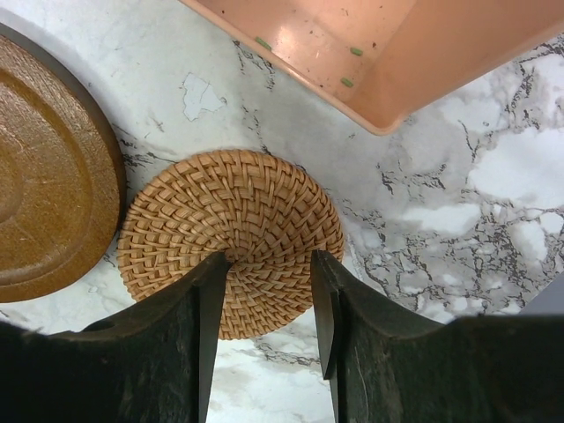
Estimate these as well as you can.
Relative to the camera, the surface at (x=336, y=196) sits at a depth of 6.0 inches.
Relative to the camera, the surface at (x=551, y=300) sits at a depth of 8.0 inches.
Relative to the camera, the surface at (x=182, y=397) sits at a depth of 3.1 inches.
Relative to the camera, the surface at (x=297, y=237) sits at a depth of 6.0 inches.
